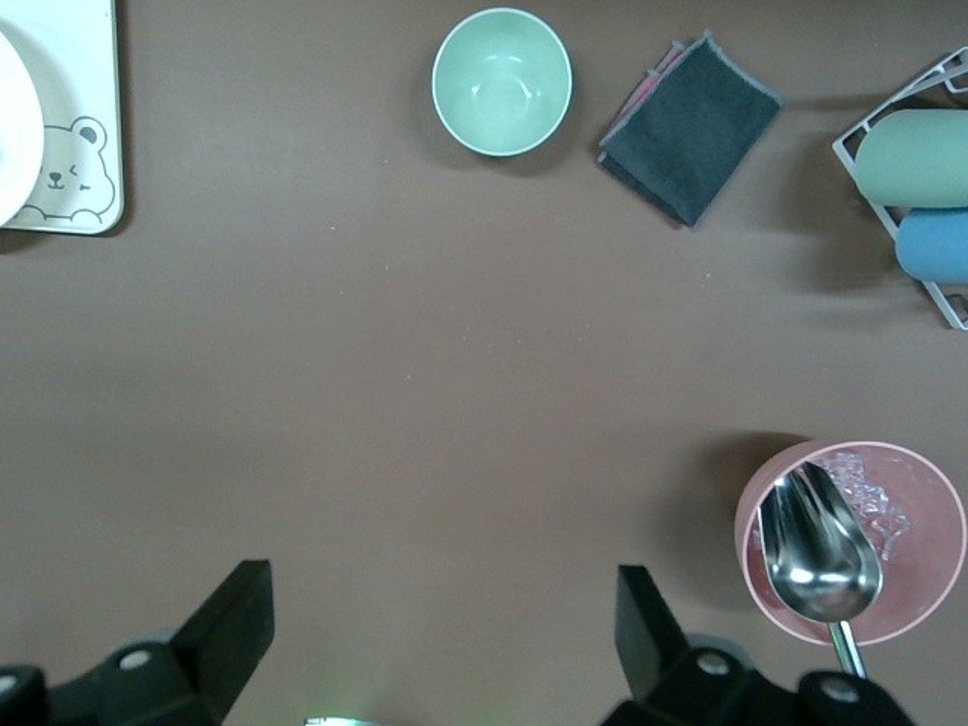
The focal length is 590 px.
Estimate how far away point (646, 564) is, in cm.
62.5
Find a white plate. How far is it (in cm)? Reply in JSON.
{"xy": [27, 124], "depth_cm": 56.3}
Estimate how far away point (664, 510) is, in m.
0.615
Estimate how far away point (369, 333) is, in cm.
59.3
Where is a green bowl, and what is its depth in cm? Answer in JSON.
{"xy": [502, 68], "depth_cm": 53.4}
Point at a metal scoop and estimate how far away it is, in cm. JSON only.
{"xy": [825, 570], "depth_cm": 55.0}
